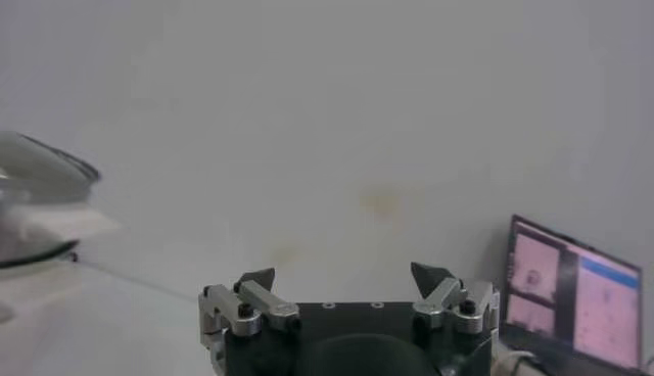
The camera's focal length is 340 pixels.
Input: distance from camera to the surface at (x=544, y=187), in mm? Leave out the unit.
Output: 757
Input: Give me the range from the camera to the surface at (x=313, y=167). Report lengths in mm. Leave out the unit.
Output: 680
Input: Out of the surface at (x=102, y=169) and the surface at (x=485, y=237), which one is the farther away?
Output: surface at (x=485, y=237)
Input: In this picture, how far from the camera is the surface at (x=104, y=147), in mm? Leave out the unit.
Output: 622
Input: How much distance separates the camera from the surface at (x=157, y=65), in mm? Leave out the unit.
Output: 630
